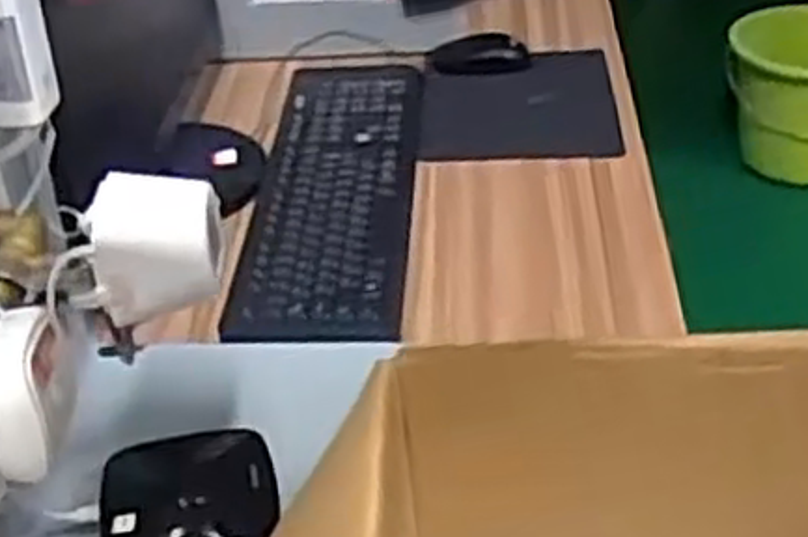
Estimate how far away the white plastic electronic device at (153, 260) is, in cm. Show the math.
Endpoints: (131, 173), (131, 330)
Real size ≈ 8.8 cm
Size in pixels = 330 - 173 = 157 px
Focal length ≈ 1240 px
Depth = focal length · real size / size in pixels = 1240 · 8.8 / 157 = 69.5 cm
